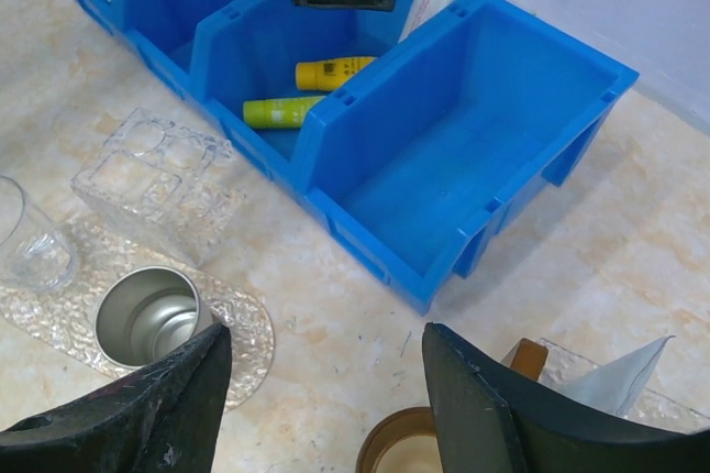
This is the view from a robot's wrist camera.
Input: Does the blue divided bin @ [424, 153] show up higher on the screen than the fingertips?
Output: Yes.
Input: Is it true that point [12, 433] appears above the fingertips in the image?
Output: No.
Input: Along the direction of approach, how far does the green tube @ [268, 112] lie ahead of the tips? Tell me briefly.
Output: 35.3 cm forward.
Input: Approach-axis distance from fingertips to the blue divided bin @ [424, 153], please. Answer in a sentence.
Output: The blue divided bin is 31.6 cm ahead.
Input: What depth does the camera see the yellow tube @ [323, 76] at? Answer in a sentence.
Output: It's roughly 50.0 cm from the lens.
